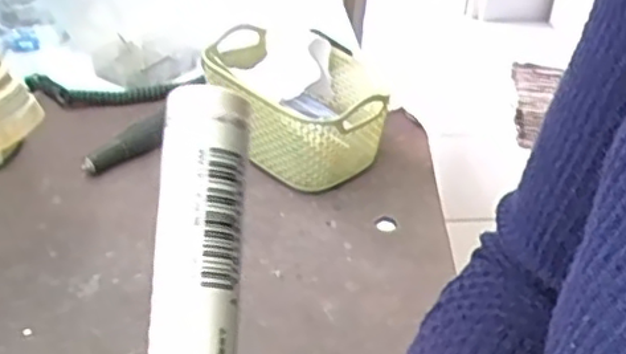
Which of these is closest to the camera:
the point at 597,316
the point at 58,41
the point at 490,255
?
the point at 597,316

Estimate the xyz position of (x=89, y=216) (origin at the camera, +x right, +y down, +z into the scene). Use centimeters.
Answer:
(-18.1, 3.2, 62.3)

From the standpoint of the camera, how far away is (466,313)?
289 millimetres

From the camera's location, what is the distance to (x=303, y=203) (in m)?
0.667

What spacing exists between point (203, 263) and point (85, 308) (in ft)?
1.455

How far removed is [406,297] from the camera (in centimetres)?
57.5

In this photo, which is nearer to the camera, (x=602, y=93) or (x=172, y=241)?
(x=172, y=241)

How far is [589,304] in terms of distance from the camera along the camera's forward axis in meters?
0.193

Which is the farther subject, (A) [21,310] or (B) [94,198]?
(B) [94,198]

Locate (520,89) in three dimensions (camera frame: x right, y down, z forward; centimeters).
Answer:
(68.5, -28.8, 247.8)

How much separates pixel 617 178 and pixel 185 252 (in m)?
0.121

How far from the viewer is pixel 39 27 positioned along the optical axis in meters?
0.865

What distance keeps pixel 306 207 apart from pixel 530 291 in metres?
0.375

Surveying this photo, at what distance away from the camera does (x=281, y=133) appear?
0.640m

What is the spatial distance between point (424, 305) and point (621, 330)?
39.6cm

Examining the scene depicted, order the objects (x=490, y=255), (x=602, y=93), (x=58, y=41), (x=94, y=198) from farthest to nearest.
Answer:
1. (x=58, y=41)
2. (x=94, y=198)
3. (x=490, y=255)
4. (x=602, y=93)

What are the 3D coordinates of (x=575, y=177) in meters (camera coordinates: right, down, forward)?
(0.094, 0.000, 0.268)

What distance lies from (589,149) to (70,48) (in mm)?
702

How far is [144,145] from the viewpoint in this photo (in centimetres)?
68.4

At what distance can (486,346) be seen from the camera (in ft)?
0.855

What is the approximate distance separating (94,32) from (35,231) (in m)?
0.342

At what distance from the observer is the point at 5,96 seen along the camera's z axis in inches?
19.85

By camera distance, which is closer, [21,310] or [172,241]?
[172,241]
